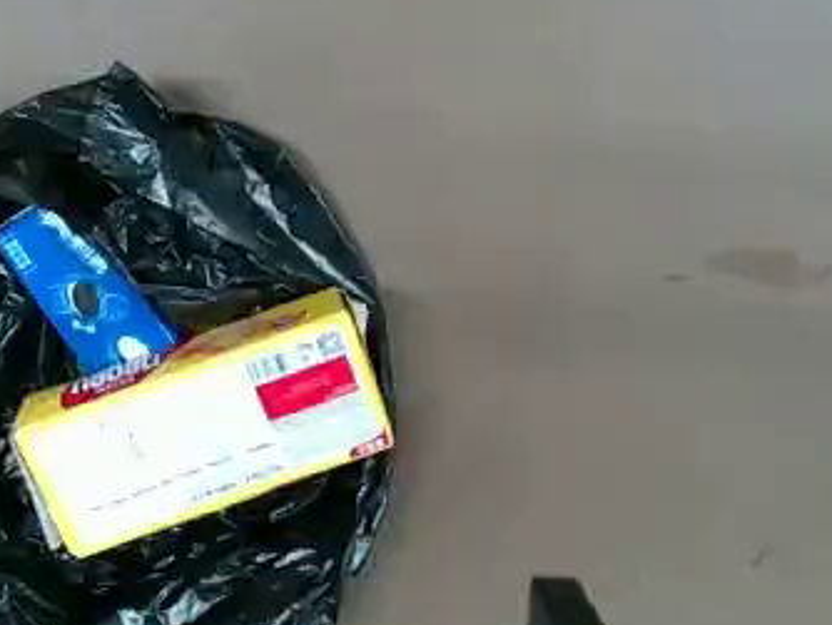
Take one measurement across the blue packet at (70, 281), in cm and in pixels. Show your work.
Actual span: about 10.5 cm
Edges: (16, 216), (133, 358)
Span in the image = sqrt((133 - 16)^2 + (358 - 216)^2) = 184 px
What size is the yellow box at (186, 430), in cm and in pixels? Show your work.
Actual span: about 20.1 cm
Edges: (34, 485), (369, 365)
Span in the image = sqrt((369 - 34)^2 + (485 - 365)^2) = 356 px
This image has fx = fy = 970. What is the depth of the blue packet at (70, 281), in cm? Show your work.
Depth = focal length * actual span / span in the image = 970 * 10.5 / 184 = 55.4 cm
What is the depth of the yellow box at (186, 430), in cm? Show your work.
Depth = focal length * actual span / span in the image = 970 * 20.1 / 356 = 54.8 cm
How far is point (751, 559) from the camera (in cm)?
66.1
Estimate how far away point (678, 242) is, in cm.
60.9
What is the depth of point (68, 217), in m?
0.522
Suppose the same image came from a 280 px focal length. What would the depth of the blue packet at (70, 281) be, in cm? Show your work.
Depth = focal length * actual span / span in the image = 280 * 10.5 / 184 = 16.0 cm
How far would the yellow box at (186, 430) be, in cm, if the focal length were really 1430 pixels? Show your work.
Depth = focal length * actual span / span in the image = 1430 * 20.1 / 356 = 80.7 cm
